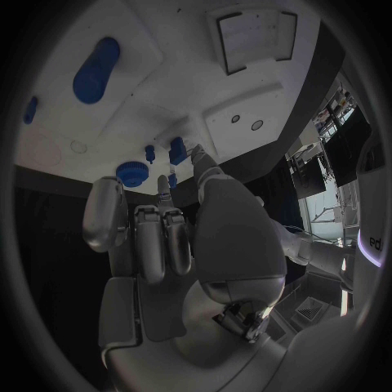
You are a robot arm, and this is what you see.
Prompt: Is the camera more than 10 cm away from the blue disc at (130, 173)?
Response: yes

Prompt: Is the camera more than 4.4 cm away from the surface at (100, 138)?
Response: yes

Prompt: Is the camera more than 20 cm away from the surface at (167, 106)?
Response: no

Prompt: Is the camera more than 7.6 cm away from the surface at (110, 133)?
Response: yes

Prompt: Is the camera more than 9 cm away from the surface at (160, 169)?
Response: yes

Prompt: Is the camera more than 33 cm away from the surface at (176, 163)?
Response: no

